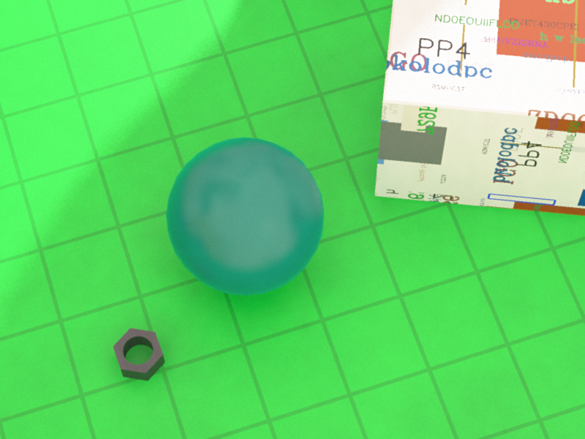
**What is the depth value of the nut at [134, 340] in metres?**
~0.546 metres

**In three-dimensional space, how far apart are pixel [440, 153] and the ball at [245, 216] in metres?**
~0.078 metres

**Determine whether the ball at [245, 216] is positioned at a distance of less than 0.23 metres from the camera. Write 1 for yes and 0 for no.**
0

